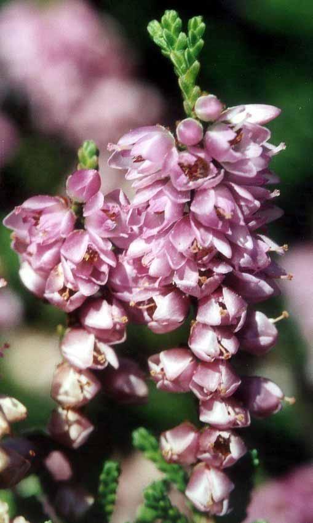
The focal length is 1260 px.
Actual length of the flower cluster at pixel (204, 273), please. Use centimeters. Answer: Judging from the image, the flower cluster at pixel (204, 273) is about 2.8 cm long.
Measure the width of the flower cluster at pixel (204, 273) from the image. Use centimeters. Answer: The flower cluster at pixel (204, 273) is approximately 1.2 cm in width.
camera to the purple flower at pixel (209, 490) distance pls
Use centimeters. Answer: The picture puts the purple flower at pixel (209, 490) at a depth of 9.2 cm.
